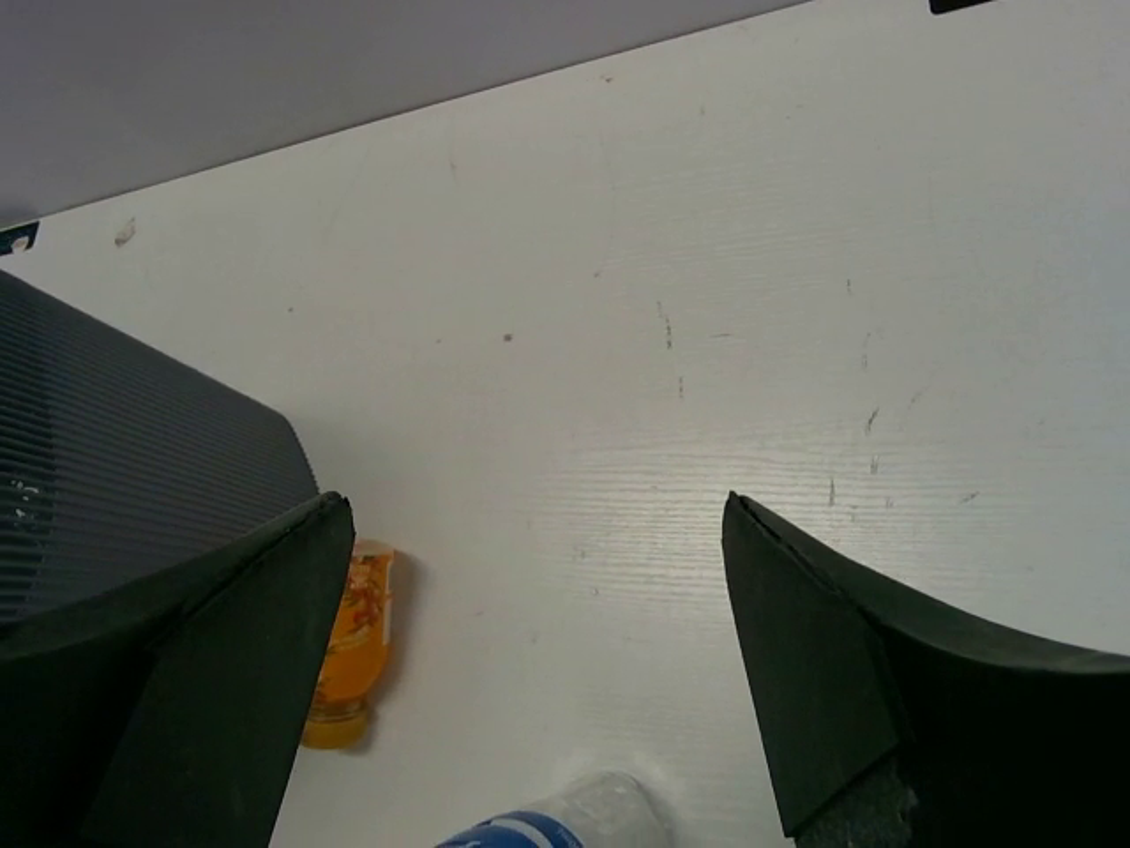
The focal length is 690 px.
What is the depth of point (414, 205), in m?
0.539
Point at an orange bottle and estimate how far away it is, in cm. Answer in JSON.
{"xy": [348, 645], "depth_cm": 39.2}
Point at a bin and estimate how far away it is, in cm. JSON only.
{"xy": [124, 460], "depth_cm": 33.9}
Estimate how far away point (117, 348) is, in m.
0.385
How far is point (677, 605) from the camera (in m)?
0.378
